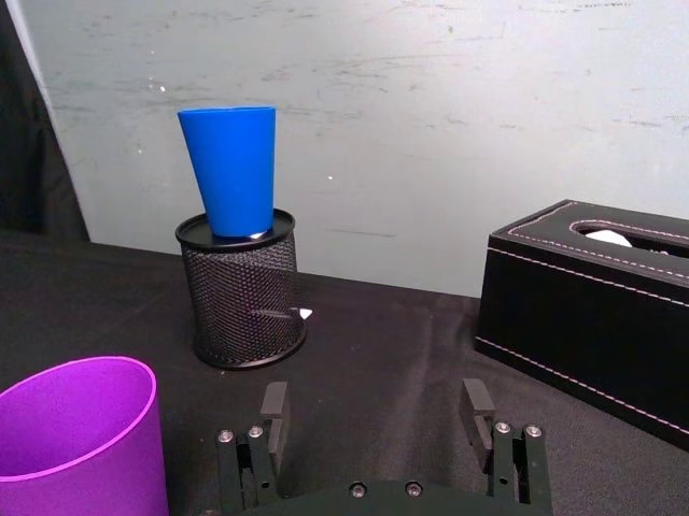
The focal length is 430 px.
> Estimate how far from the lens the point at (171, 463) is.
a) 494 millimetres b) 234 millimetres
b) 234 millimetres
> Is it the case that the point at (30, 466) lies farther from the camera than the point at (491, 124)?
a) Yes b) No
b) No
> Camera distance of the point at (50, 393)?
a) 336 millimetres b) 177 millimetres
b) 177 millimetres
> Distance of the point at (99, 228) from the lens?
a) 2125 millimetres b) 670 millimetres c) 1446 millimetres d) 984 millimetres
d) 984 millimetres
